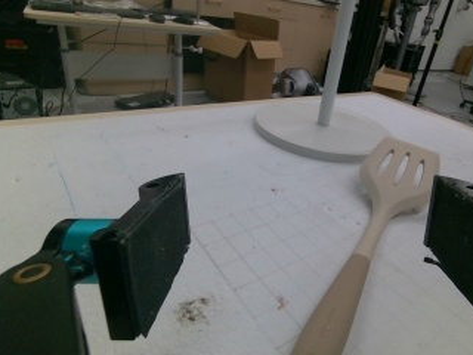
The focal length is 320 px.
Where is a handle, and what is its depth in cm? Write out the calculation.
Pixel: (322, 337)
Edges: (321, 301), (354, 317)
Size in the image = √((354 − 321)² + (317 − 301)²) = 37 px
Actual size ≈ 2.2 cm
Depth = focal length × actual size / size in the image = 320 × 2.2 / 37 = 19.0 cm
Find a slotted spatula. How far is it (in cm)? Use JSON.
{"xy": [395, 188], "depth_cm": 32.1}
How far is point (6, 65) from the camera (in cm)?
213.8
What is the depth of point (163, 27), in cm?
145.9
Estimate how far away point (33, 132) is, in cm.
36.7
